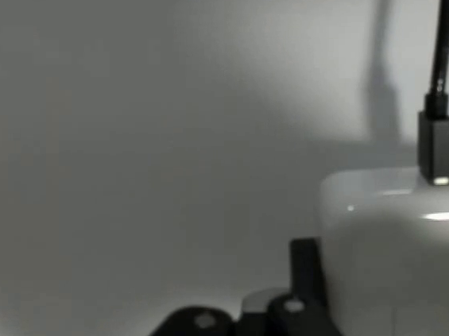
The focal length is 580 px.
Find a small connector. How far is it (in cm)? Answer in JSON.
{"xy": [436, 125], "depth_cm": 14.4}
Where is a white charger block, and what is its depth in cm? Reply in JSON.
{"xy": [415, 235], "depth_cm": 14.4}
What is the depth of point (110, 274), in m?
0.21
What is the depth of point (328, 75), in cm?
17.4
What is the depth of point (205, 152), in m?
0.19
